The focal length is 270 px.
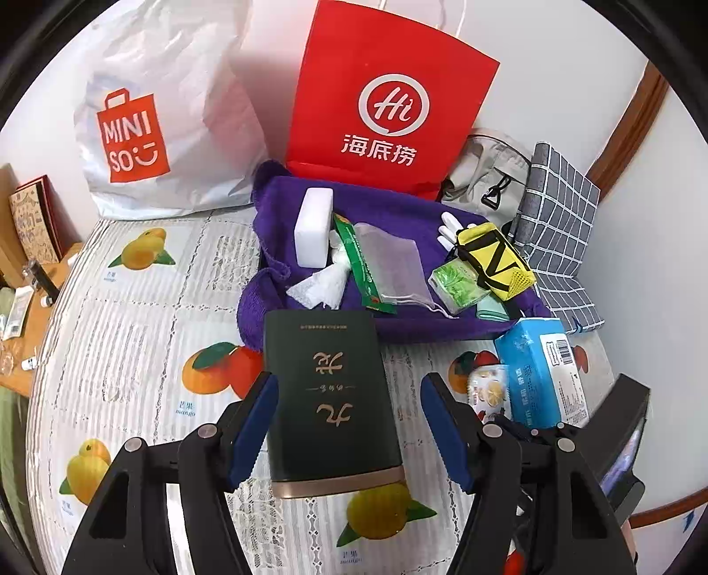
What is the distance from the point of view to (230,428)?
0.251ft

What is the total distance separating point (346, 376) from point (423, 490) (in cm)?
13.1

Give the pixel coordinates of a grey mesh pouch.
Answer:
(392,266)

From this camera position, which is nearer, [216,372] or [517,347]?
[216,372]

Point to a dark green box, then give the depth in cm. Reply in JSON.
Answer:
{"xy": [330, 398], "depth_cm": 15.3}

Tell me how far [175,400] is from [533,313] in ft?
1.275

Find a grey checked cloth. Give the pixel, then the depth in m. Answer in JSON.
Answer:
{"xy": [558, 230], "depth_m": 0.354}

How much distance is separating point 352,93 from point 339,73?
29 millimetres

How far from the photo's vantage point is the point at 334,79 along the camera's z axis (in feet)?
0.719

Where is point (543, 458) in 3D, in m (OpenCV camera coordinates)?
(0.062, 0.049, 0.061)

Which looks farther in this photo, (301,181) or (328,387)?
(301,181)

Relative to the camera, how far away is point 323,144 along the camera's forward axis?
292 millimetres

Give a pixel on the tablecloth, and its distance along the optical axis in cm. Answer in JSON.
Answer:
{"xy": [133, 310], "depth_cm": 20.1}

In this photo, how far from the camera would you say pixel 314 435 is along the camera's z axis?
139mm

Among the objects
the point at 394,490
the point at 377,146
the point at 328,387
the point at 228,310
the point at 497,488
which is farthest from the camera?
the point at 377,146

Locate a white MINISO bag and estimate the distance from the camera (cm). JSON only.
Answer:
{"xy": [164, 120], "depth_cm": 15.1}

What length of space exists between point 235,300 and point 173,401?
0.109 metres

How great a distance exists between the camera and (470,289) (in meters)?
0.285

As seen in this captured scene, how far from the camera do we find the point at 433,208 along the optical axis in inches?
14.38

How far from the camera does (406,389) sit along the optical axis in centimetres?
23.6

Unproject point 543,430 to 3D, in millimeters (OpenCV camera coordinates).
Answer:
(178, 113, 184)

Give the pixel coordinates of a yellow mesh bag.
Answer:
[494,261]

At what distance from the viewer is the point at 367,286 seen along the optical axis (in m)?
0.256
